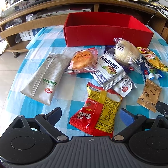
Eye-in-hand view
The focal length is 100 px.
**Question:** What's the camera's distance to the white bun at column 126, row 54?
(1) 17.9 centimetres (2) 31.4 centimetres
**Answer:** 1

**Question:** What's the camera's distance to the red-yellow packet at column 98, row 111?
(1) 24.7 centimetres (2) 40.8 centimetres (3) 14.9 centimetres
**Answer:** 3

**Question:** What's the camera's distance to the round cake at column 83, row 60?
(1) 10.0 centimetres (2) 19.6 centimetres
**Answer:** 2

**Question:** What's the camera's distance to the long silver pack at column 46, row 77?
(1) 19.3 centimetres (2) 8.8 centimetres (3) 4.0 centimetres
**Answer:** 1

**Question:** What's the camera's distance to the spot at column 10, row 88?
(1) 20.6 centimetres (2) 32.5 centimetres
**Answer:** 1

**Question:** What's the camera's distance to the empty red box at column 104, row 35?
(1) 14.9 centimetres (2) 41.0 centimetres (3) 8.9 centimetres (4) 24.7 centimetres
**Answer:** 4

